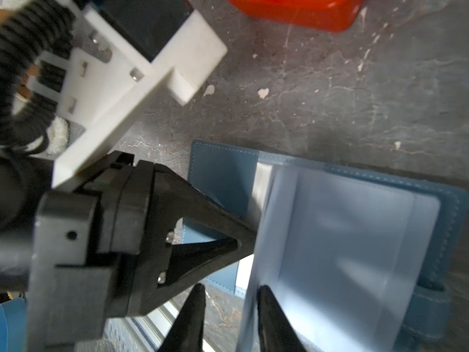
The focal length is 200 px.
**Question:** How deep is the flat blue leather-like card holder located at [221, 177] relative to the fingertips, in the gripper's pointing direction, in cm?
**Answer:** 7.7 centimeters in the pointing direction.

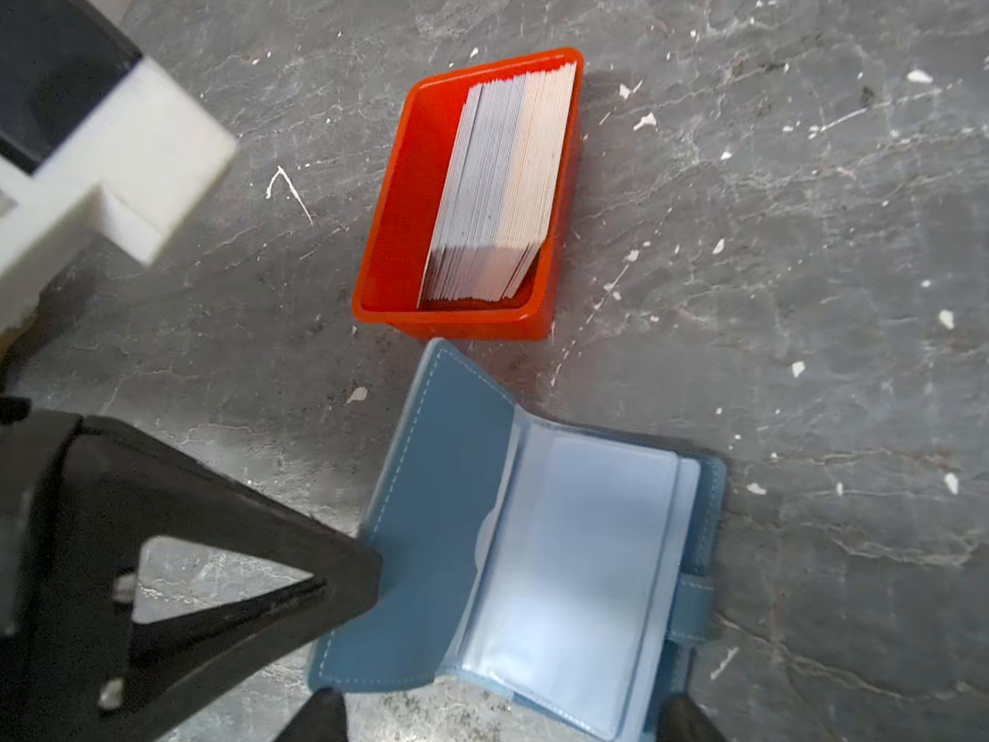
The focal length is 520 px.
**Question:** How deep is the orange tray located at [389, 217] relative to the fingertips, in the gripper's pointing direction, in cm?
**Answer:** 21.2 centimeters in the pointing direction.

